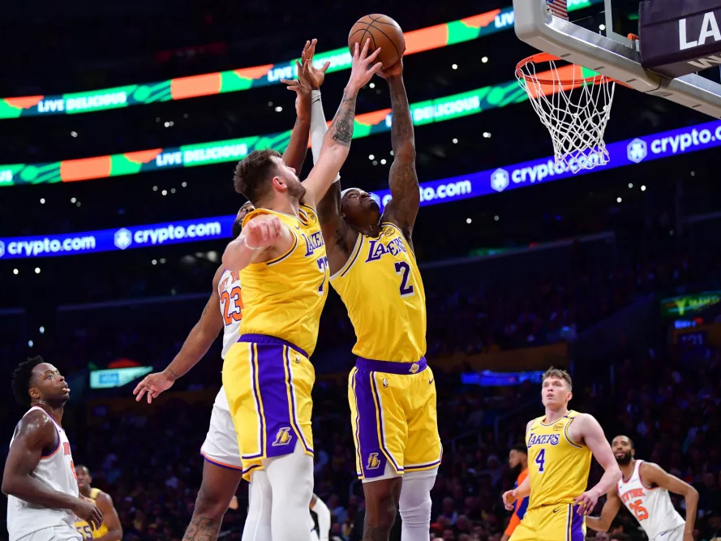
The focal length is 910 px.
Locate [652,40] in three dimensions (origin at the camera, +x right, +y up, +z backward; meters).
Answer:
(1.78, 1.40, -5.56)

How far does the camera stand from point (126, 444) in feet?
69.9

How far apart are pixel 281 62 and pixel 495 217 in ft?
24.4

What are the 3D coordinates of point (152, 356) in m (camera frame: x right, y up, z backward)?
(-5.86, -2.43, -25.49)

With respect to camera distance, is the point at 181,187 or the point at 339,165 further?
the point at 181,187

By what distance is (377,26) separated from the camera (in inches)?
207

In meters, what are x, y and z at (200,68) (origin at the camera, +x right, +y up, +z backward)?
(-4.64, 5.87, -26.25)

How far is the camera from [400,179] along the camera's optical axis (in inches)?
218

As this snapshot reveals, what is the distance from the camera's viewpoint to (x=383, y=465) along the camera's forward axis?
4952 millimetres

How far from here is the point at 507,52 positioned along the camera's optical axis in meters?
23.2

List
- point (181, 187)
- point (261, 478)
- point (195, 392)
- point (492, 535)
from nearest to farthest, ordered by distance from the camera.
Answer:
point (261, 478) → point (492, 535) → point (195, 392) → point (181, 187)

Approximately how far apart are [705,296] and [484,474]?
6458 mm

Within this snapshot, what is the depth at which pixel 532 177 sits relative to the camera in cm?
2051

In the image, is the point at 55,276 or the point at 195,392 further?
the point at 55,276

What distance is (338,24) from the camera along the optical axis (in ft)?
83.8

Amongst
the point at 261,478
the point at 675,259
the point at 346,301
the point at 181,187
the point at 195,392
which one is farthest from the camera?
the point at 181,187

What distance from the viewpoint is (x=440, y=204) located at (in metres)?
24.5

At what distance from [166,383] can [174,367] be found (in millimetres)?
103

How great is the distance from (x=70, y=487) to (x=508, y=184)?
16503 millimetres

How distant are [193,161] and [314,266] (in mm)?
21720

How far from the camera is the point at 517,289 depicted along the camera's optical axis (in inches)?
885

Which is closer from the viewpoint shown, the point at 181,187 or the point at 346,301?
the point at 346,301

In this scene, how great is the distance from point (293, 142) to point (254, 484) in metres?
1.91
